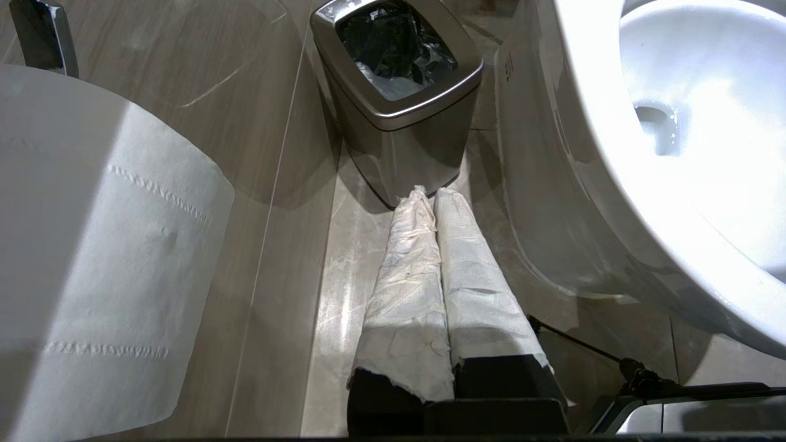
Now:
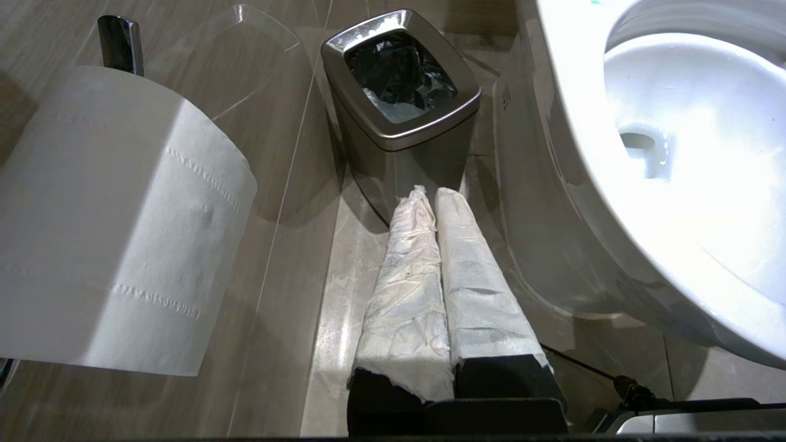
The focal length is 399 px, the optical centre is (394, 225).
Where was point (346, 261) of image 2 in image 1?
[344, 242]
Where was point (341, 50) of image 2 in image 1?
[332, 20]
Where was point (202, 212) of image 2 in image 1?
[163, 237]
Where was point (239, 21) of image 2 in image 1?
out of view
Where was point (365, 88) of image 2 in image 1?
[359, 62]
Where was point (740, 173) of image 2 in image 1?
[760, 148]
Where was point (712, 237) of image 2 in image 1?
[727, 218]
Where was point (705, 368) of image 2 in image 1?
[710, 346]
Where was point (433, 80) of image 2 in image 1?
[432, 52]
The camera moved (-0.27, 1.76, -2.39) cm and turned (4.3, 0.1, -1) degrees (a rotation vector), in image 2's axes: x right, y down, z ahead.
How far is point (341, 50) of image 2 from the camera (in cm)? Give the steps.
In image 1: (332, 20)
Lens distortion: small
Without the rotation = (332, 20) rotated by (-4.3, -0.1, 1) degrees = (337, 55)
Parallax in y = 55 − 50 = 5 px, too small to triangulate
Depth ≈ 58.0 cm
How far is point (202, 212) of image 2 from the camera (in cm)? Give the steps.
In image 1: (163, 237)
Lens distortion: small
Without the rotation = (163, 237) rotated by (-4.3, -0.1, 1) degrees = (161, 263)
Parallax in y = 263 − 212 = 51 px
Pixels from centre = 263 − 225 = 38 px
Depth = (focal length × move down − pixels from centre × move ahead) / parallax = (399 × 1.76 − 38 × (-2.39)) / 51 = (702.24 − (-90.82)) / 51 = 793.06 / 51 = 15.6 cm
